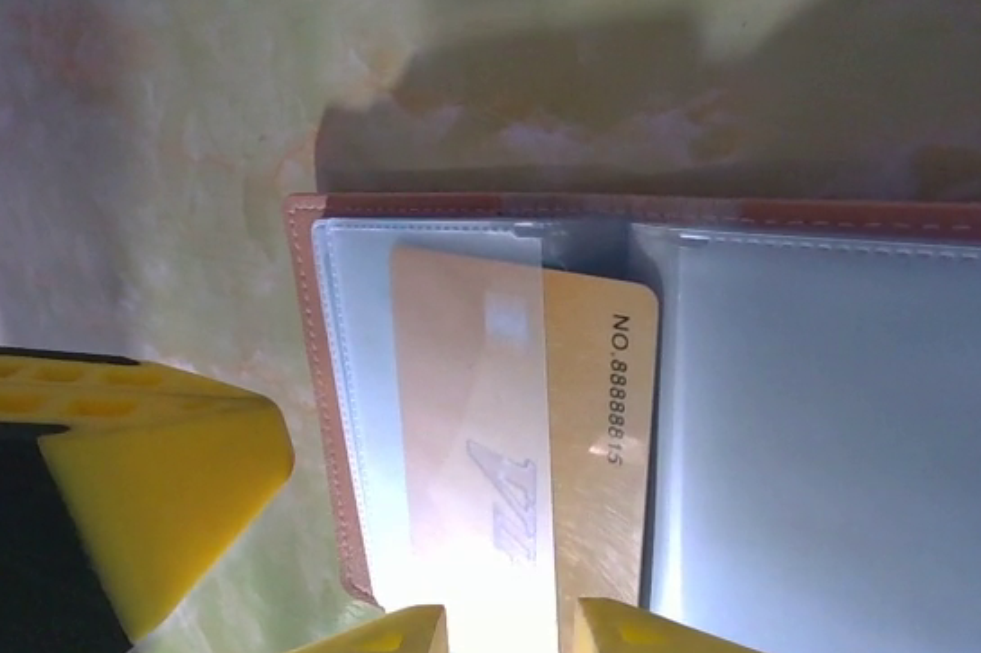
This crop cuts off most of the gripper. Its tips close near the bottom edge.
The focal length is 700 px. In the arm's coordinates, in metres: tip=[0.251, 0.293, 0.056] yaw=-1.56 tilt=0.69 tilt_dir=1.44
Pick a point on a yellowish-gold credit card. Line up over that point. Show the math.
Yellowish-gold credit card: at (530, 450)
Where the gripper would land: (625, 534)
Offset right in the picture ≈ -0.019 m
Offset up in the picture ≈ 0.010 m
Picture right, in the arm's axes = (cos(yaw), sin(yaw)) = (cos(-1.56), sin(-1.56)) = (0.011, -1.000)
Picture up, in the arm's axes = (-sin(yaw), cos(yaw)) = (1.000, 0.011)
Move = offset right × picture right + offset up × picture up = -0.019 × (0.011, -1.000) + 0.010 × (1.000, 0.011) = (0.010, 0.019) m
New position = tip + move = (0.251, 0.293) + (0.010, 0.019) = (0.261, 0.312) m
Length of the move = √(0.010² + 0.019²) = 0.021 m
Lined up to begin with (within 0.02 m)? 0.021 ≥ 0.02, so no
